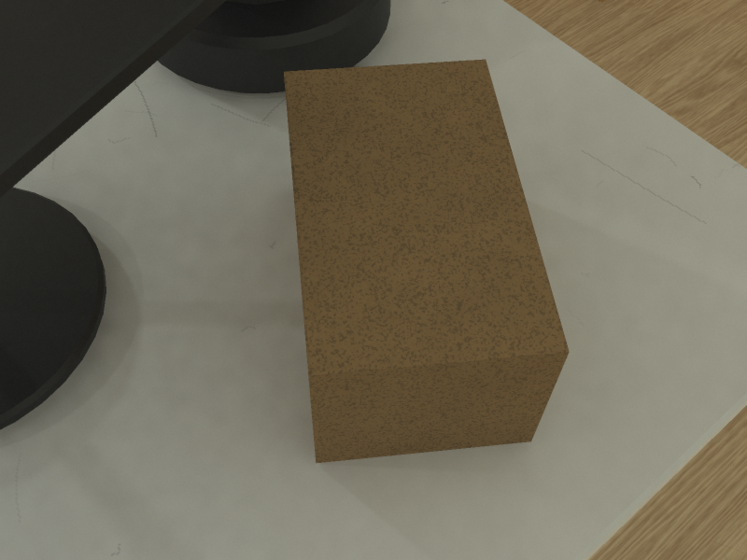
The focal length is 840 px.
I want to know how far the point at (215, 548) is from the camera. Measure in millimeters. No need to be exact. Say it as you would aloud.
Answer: Two hundred ninety-six millimetres
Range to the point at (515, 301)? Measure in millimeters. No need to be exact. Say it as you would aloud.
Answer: Two hundred seventy-four millimetres
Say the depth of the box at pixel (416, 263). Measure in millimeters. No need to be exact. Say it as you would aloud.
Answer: Two hundred eighty-two millimetres
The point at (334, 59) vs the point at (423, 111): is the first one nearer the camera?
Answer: No
